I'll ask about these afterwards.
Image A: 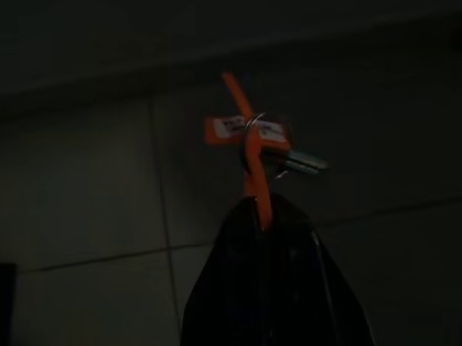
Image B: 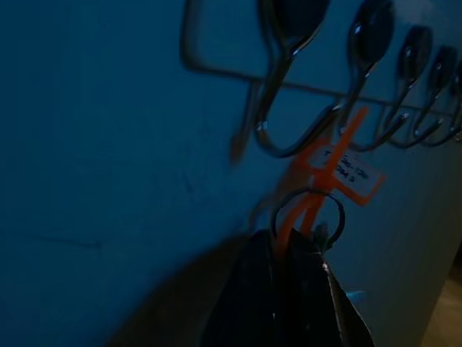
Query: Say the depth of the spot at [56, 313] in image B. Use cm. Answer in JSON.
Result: {"result_cm": 7.5}
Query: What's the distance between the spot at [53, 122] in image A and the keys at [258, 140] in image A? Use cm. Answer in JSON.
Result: {"result_cm": 72.9}
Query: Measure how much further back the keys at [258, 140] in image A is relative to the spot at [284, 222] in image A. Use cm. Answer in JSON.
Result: {"result_cm": 2.7}
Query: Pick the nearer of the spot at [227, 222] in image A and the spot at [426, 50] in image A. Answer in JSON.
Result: {"result": "spot at [227, 222] in image A"}
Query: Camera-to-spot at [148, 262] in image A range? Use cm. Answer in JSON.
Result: {"result_cm": 66.9}
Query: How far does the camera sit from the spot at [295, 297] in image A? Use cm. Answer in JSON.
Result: {"result_cm": 7.3}
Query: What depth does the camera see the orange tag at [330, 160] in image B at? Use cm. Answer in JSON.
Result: {"result_cm": 11.8}
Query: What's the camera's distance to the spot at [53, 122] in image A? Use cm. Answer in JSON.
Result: {"result_cm": 76.7}
